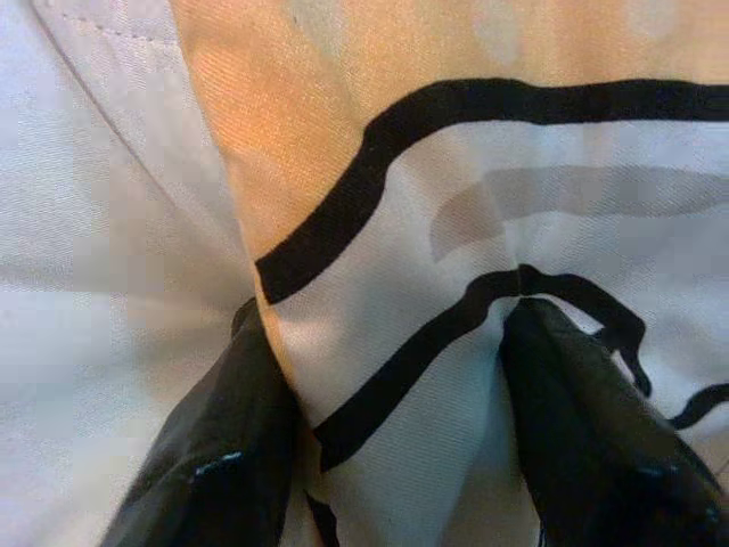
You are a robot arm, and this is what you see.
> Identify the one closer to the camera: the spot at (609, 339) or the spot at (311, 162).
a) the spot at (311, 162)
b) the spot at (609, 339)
a
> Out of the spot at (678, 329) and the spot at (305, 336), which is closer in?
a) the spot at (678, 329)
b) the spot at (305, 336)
b
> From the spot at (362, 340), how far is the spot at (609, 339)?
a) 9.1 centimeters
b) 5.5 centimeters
b
